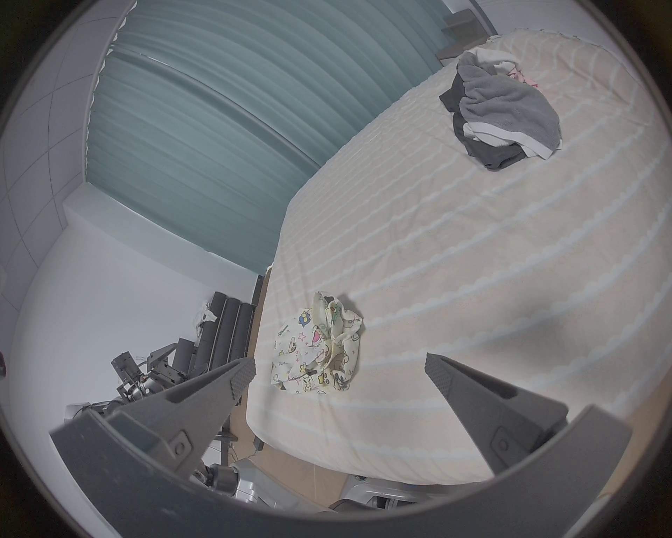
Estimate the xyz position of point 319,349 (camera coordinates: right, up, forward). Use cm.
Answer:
(-3.4, -16.7, 35.8)

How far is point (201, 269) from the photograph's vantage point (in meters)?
1.866

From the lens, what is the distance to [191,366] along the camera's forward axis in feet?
4.472

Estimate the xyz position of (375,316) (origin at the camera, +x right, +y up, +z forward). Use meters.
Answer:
(0.080, -0.095, 0.357)

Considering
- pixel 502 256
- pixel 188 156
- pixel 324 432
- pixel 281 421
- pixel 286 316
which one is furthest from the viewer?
pixel 188 156

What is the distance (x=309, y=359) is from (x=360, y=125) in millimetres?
1515

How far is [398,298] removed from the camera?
334 millimetres

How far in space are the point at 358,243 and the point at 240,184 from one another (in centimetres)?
152.6

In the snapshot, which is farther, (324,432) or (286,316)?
(286,316)

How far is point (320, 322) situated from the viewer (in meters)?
0.382

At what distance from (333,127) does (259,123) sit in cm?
56.1

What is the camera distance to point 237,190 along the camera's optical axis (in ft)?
4.961

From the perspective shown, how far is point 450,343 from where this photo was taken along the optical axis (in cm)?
23.0

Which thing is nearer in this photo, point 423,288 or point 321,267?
point 423,288

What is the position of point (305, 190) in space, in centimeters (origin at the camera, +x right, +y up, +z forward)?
(-21.3, 55.3, 120.0)

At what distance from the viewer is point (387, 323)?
0.328m

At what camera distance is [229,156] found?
124.1cm

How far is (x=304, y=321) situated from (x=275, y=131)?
141.5cm

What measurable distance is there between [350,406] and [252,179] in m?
1.751

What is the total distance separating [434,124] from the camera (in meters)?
0.457

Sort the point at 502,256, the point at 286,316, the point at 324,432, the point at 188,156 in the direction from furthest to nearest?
the point at 188,156 → the point at 286,316 → the point at 324,432 → the point at 502,256

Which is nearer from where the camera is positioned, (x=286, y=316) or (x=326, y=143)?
(x=286, y=316)

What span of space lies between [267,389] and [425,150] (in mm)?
900
